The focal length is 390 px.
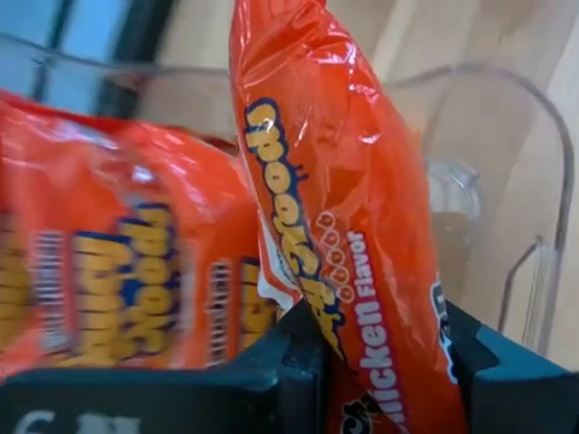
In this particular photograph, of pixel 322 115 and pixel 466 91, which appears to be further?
pixel 466 91

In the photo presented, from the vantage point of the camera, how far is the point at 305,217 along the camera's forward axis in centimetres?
6.2

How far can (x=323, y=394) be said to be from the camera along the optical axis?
2.60 inches

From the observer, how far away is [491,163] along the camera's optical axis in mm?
203

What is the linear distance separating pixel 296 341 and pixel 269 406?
1.23 inches

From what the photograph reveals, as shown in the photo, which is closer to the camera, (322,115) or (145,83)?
(322,115)

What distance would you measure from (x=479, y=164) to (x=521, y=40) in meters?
0.07

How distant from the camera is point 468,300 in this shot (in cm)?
20.3

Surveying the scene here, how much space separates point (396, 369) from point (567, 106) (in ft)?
0.65

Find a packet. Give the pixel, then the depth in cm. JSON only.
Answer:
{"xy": [343, 229], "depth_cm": 6.0}

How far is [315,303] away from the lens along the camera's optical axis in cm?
6.5

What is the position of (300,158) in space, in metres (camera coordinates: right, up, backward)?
(0.002, 0.009, -0.062)

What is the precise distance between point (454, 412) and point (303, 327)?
0.03 metres

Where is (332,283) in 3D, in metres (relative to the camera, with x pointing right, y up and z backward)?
(0.007, -0.011, -0.062)

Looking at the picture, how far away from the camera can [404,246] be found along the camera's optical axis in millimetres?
60

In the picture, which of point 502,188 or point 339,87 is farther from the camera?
point 502,188

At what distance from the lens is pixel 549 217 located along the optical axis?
0.19 meters

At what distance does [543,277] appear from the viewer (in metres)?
0.19
